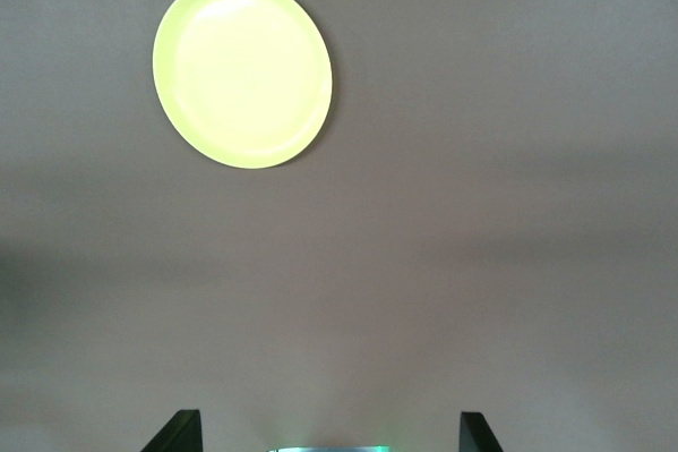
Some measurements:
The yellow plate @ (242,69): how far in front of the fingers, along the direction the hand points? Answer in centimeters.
Approximately 32.9 centimeters.
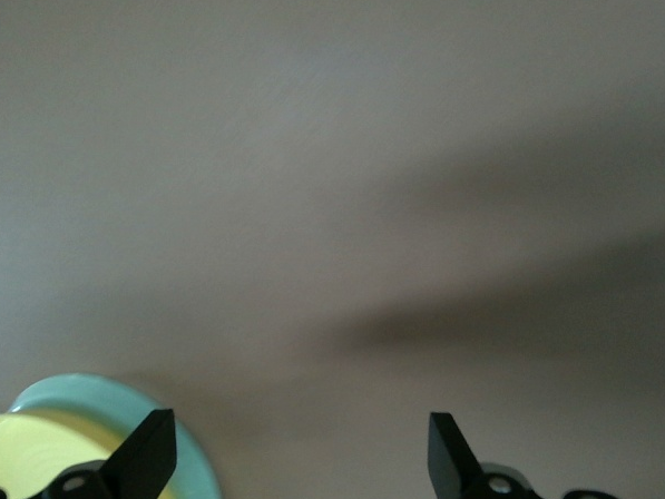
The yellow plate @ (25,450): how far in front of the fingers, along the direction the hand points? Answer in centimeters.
Approximately 10.8 centimeters.
